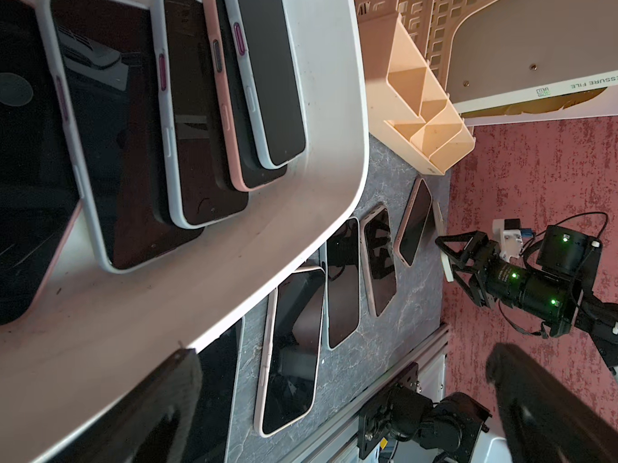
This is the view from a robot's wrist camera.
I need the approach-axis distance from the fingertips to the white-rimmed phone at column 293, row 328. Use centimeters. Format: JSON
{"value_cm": 16.3}
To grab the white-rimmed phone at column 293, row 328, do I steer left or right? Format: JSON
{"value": "left"}
